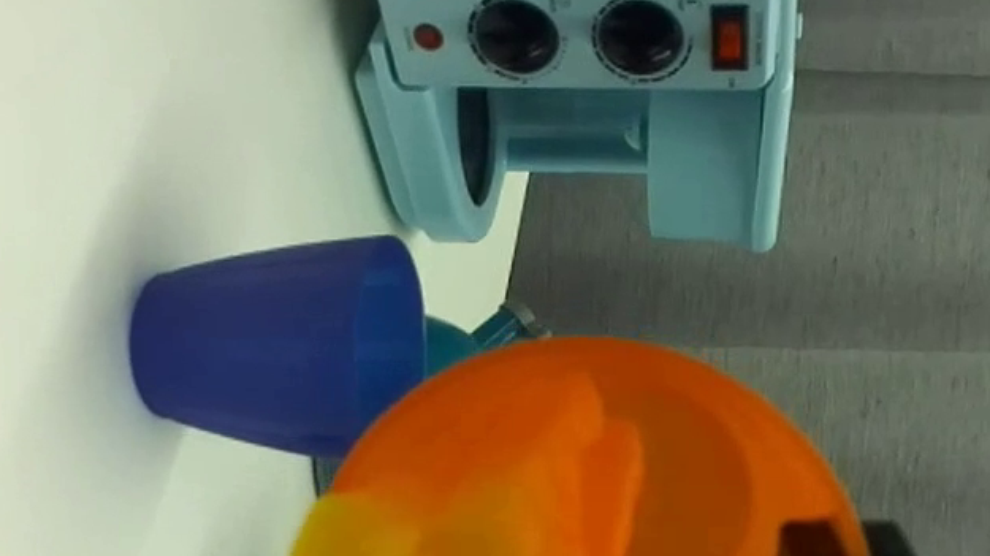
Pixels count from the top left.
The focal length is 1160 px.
Of the orange cup near (545, 520) or the blue cup near (277, 330), which would a left-moving sweep hit last?
Answer:
The blue cup
In a top-to-bottom list of what's in the photo, would the blue cup near (277, 330) be placed ahead of the orange cup near (545, 520)?
Answer:
Yes
Sweeping your eyes across this photo in one direction, from which side, left or right, should you start so that the blue cup near (277, 330) is seen before the orange cup near (545, 520)?
Answer:
Left
Assuming they are the same real size, which would fill more of this camera's frame, the orange cup near (545, 520) or the blue cup near (277, 330)?
Answer:
The orange cup
